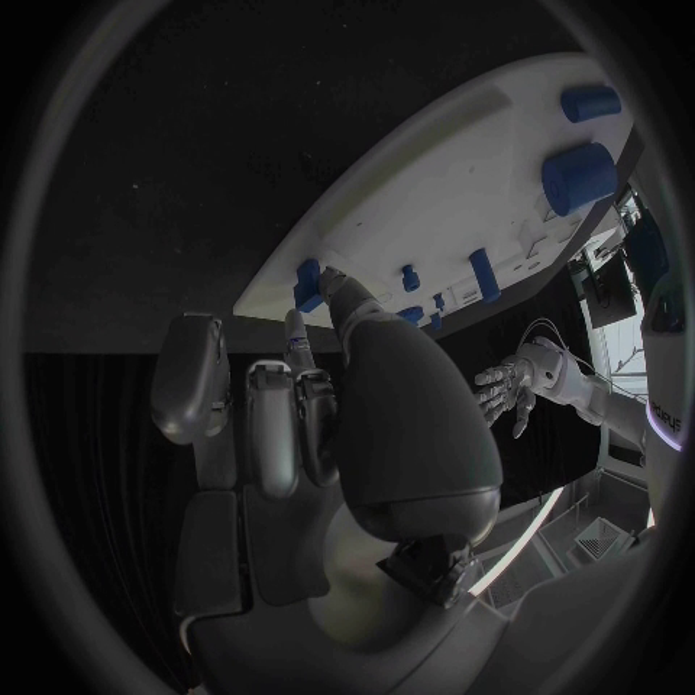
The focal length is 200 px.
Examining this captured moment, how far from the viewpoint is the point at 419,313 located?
0.294 metres

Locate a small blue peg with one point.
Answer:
[309, 280]
